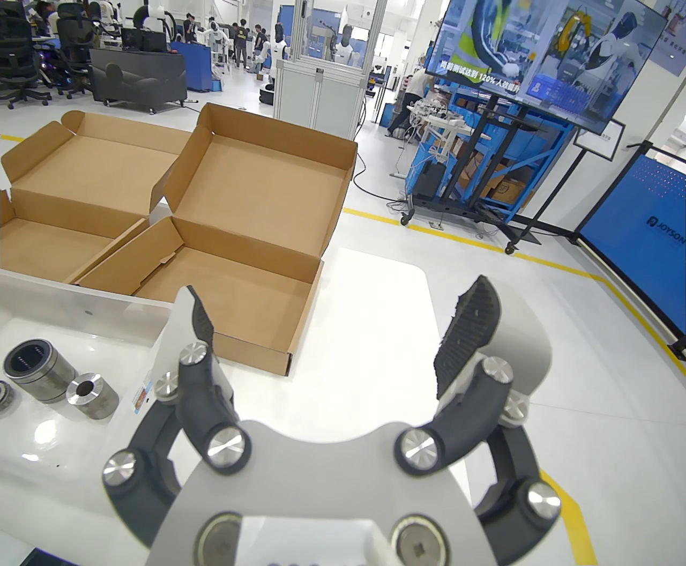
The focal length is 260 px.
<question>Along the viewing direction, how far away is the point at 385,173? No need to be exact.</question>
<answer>Close to 2.9 m.</answer>
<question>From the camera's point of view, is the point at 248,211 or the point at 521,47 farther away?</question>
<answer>The point at 521,47 is further away.</answer>
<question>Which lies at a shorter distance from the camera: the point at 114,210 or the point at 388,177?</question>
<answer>Closer: the point at 114,210</answer>
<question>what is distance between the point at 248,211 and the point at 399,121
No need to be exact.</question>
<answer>4.4 m</answer>
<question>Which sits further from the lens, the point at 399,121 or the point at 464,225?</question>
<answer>The point at 399,121.</answer>
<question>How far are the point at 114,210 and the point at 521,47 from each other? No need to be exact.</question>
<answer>2.1 m or so.</answer>
